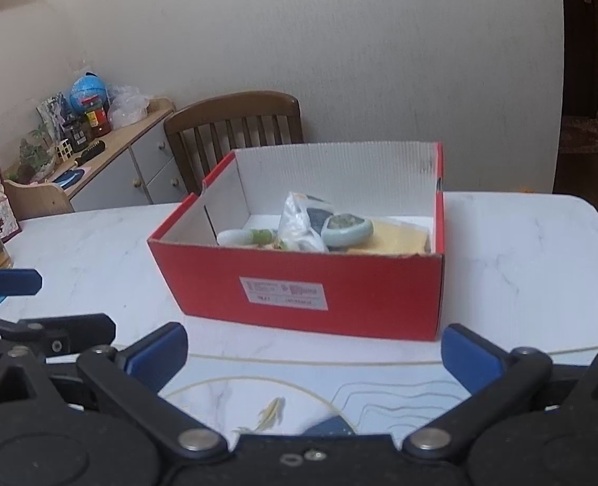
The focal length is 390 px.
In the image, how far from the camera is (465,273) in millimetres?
411

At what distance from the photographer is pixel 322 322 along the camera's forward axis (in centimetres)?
37.3

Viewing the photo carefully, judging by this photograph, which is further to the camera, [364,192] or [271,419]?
[364,192]

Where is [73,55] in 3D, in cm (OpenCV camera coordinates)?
(-84.0, -67.9, 114.6)

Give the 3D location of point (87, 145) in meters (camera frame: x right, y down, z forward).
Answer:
(-0.677, -0.305, 1.091)

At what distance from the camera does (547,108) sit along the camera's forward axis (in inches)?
40.86

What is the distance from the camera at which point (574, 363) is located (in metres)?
0.284

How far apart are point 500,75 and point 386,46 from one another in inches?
14.55

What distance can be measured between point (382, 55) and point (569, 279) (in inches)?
36.18

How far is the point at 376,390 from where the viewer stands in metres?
0.322

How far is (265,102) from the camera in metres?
1.120

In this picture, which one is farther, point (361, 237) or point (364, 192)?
point (364, 192)

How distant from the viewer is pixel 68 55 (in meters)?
1.123

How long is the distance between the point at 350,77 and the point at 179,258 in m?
0.946

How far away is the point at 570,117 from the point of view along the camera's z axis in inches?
94.09

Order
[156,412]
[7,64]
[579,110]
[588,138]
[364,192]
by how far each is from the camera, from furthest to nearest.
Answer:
[579,110]
[588,138]
[7,64]
[364,192]
[156,412]

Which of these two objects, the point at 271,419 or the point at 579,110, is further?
the point at 579,110

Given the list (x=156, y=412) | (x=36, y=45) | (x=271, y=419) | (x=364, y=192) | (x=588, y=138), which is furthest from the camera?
(x=588, y=138)

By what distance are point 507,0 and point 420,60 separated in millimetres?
341

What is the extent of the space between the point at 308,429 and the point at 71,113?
1.282m

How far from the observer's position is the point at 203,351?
1.300ft

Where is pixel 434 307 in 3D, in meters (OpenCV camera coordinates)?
(0.115, 0.055, 0.316)

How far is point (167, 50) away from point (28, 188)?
659 mm
